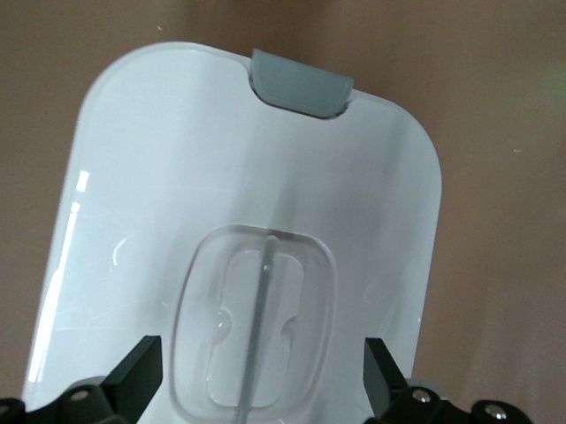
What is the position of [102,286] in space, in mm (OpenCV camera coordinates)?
(-115, 44, 213)

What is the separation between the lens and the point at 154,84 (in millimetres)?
210

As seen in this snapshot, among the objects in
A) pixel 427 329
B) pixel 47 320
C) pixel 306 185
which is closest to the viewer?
pixel 47 320

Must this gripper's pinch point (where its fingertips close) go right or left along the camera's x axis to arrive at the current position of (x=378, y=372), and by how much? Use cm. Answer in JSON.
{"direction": "right", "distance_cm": 4.4}

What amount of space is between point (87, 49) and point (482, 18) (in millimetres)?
452

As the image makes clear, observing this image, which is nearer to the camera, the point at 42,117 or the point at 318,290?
the point at 318,290

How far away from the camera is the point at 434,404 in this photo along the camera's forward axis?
0.100 meters

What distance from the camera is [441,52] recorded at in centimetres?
41.1

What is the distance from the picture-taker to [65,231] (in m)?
0.201

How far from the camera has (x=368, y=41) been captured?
1.265 feet

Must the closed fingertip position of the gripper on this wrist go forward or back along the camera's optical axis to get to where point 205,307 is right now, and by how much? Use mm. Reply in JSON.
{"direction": "forward", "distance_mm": 81}

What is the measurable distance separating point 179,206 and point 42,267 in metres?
0.174

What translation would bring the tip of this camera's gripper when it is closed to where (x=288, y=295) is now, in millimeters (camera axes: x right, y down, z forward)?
(13, -1, 99)

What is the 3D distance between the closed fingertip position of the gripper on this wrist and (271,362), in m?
0.107

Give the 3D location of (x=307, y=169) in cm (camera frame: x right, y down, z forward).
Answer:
(1.6, -3.5, 25.6)

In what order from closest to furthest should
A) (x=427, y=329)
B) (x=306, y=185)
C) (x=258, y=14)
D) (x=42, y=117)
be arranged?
(x=306, y=185) → (x=42, y=117) → (x=258, y=14) → (x=427, y=329)

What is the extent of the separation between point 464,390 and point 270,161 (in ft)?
1.364

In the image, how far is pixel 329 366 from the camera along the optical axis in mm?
262

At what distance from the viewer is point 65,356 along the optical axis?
0.650 ft

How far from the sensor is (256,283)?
25.6cm

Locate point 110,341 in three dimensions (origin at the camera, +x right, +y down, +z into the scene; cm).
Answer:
(-10.9, 7.9, 21.3)

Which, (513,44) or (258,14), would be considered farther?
(513,44)

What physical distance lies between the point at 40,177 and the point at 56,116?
58 mm

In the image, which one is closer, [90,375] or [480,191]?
[90,375]

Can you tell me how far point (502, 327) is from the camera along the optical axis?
0.459m

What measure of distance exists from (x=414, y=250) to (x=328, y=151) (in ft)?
0.333

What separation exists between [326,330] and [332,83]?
18.6 centimetres
